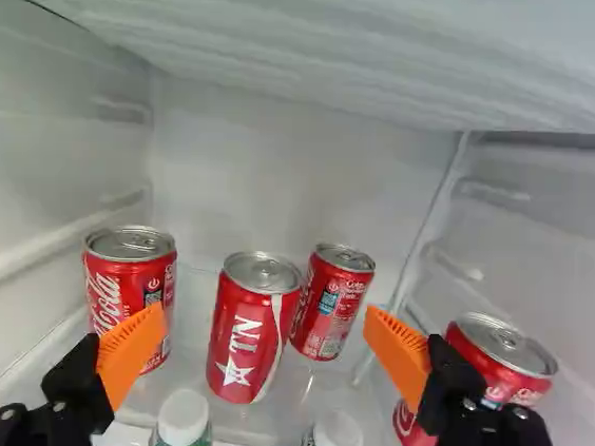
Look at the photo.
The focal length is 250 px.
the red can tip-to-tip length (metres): 0.113
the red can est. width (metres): 0.052
